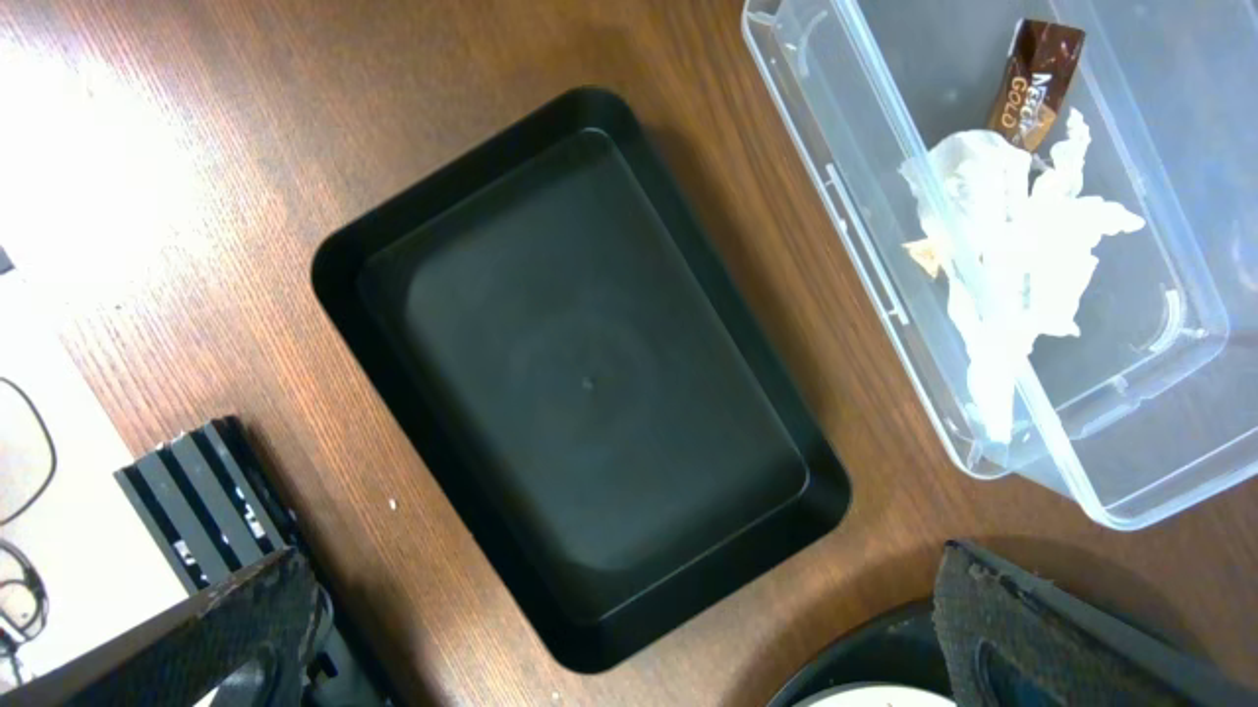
Query: Tell me: right or left, which way does the brown wrapper have to move to be centred across the width of the photo?
Result: Left.
Query: Which direction, right or left, would a robot push the brown wrapper to get it to the shallow black tray at x=525, y=293?
Result: Left.
Query: With the shallow black tray at x=525, y=293 as the fixed target, is the brown wrapper moved down or up in the image?
Result: Down.
Query: Based on the image, is the shallow black tray at x=525, y=293 more than 0.08 m across?
Result: Yes.
